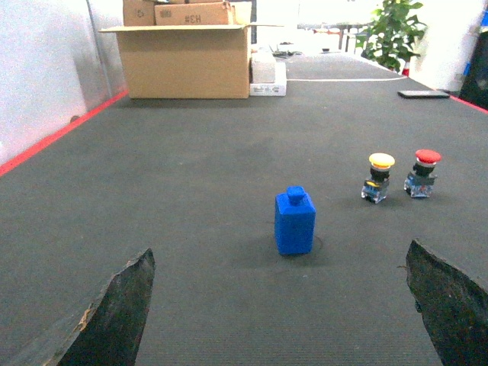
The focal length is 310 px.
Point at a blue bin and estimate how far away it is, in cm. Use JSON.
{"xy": [293, 207], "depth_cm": 39.3}
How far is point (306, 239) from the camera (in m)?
0.41
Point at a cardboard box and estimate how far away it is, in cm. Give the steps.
Location: (212, 13)
Edge pixels: (155, 14), (232, 13)
Apparent size = sqrt((232 - 155)^2 + (14 - 13)^2) = 77 px
True size: about 26.4 cm
Depth = focal length * true size / apparent size = 310 * 26.4 / 77 = 106.3 cm
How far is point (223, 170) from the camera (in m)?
0.65
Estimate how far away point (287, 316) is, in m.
0.34
